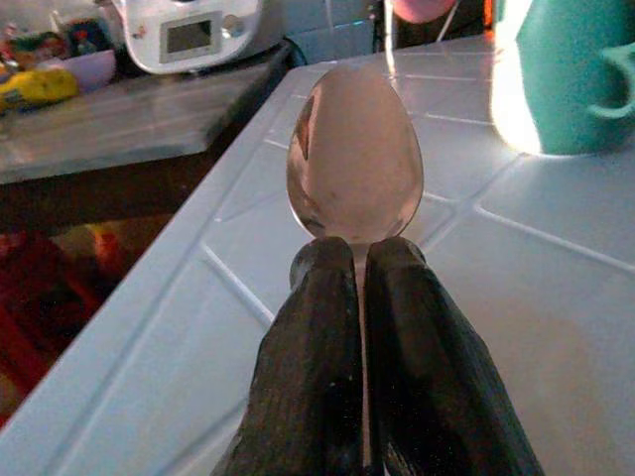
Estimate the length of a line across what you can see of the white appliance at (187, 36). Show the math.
Physical size ≈ 30.8 cm
Edges: (125, 36), (281, 36)
Size in the image = 281 - 125 = 156 px
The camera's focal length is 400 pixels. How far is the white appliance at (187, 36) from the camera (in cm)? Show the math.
Distance from the camera = focal length × physical size / size in the image = 400 × 30.8 / 156 = 79.0 cm
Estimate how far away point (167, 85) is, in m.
0.704
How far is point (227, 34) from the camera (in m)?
0.713
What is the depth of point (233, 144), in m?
0.323
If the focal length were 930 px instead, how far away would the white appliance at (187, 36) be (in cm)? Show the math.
Distance from the camera = focal length × physical size / size in the image = 930 × 30.8 / 156 = 183.6 cm
